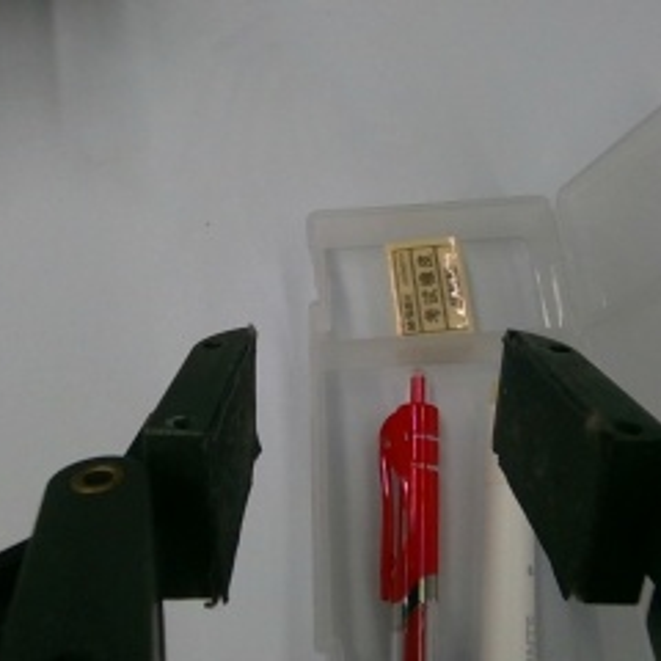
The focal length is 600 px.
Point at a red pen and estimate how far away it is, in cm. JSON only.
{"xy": [411, 519], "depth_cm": 15.0}
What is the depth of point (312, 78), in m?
0.23
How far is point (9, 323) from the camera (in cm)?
19.6
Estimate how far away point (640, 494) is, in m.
0.07
